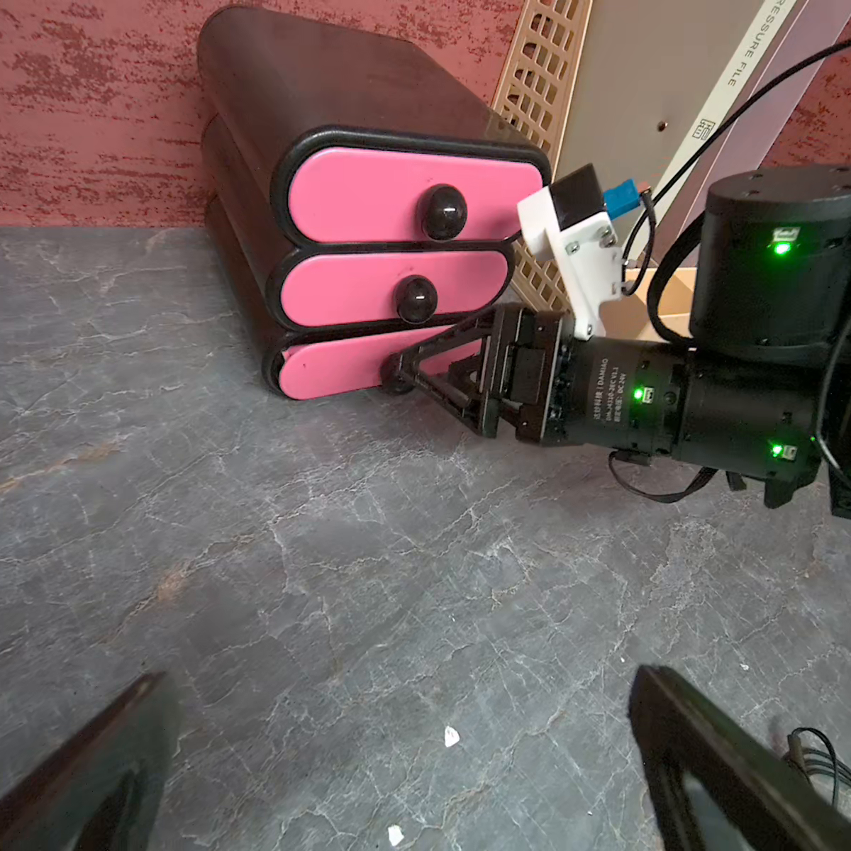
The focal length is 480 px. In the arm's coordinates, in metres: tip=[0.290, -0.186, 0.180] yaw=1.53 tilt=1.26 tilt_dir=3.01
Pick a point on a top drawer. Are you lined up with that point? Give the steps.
Top drawer: at (357, 125)
Spot straight below the gripper: (307, 820)
Offset right in the picture ≈ -0.030 m (measured parallel to the ground, though from here the point appears right of the landing spot)
Offset up in the picture ≈ 0.245 m
Picture right, in the arm's axes = (cos(yaw), sin(yaw)) = (cos(1.53), sin(1.53)) = (0.041, 0.999)
Picture up, in the arm's axes = (-sin(yaw), cos(yaw)) = (-0.999, 0.041)
Move = offset right · picture right + offset up · picture up = -0.030 · (0.041, 0.999) + 0.245 · (-0.999, 0.041) = (-0.246, -0.020) m
Target = tip + move = (0.290, -0.186) + (-0.246, -0.020) = (0.044, -0.206) m
Length of the move = √((-0.246)² + (-0.020)²) = 0.247 m
Lined up (within 0.02 m)? 0.247 ≥ 0.02, so no
